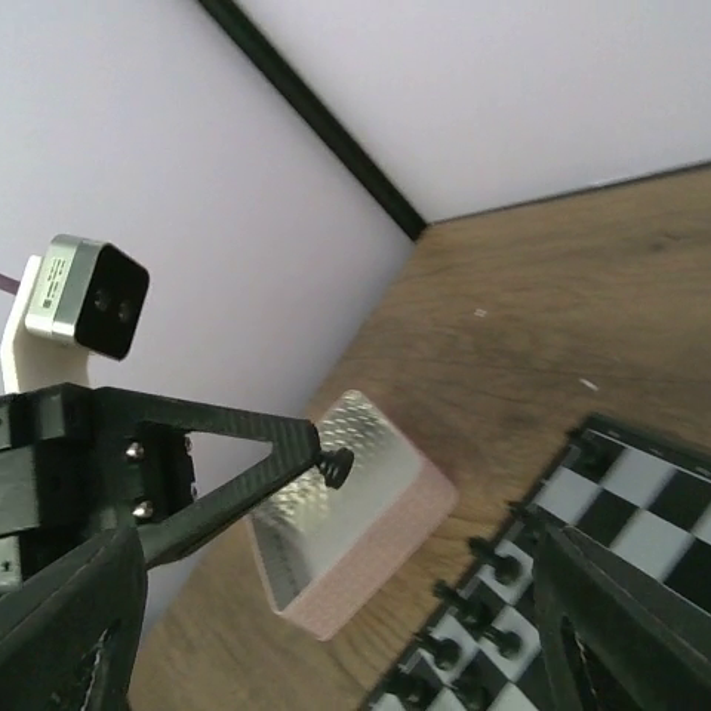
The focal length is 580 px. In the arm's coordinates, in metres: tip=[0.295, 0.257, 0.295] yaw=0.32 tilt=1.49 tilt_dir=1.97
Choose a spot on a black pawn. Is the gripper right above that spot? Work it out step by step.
Black pawn: at (507, 569)
Where the gripper would land: below the picture
Error right in the picture ≈ -0.071 m
Error up in the picture ≈ 0.180 m
Picture right, in the arm's axes = (cos(yaw), sin(yaw)) = (cos(0.32), sin(0.32)) = (0.949, 0.315)
Picture up, in the arm's axes = (-sin(yaw), cos(yaw)) = (-0.315, 0.949)
Move = error right × picture right + error up × picture up = -0.071 × (0.949, 0.315) + 0.180 × (-0.315, 0.949) = (-0.124, 0.148) m
Target = tip + move = (0.295, 0.257) + (-0.124, 0.148) = (0.171, 0.405) m
Length of the move = √((-0.124)² + 0.148²) = 0.193 m
Lined up (within 0.02 m)? 0.193 ≥ 0.02, so no
